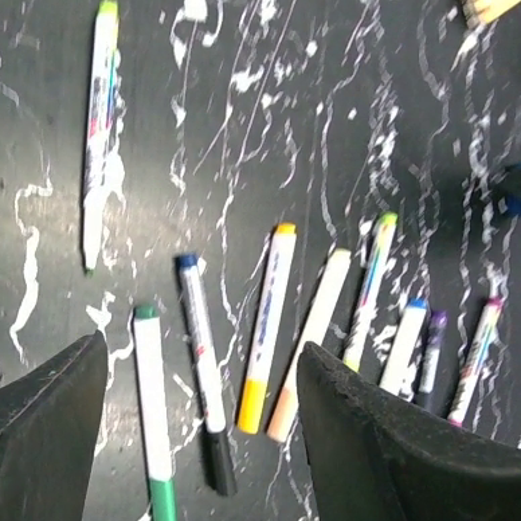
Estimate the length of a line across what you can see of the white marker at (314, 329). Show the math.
Actual size ~ 12.4 cm
Edge pixels: (274, 440), (343, 249)
Size in pixels = sqrt((343 - 274)**2 + (440 - 249)**2) = 203 px
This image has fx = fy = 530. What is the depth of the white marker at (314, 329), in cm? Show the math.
Distance = focal length * actual size / size in pixels = 530 * 12.4 / 203 = 32.4 cm
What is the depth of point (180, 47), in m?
0.281
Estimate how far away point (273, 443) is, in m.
0.322
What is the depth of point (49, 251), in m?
0.255
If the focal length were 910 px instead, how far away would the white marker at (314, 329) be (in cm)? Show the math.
Distance = focal length * actual size / size in pixels = 910 * 12.4 / 203 = 55.6 cm
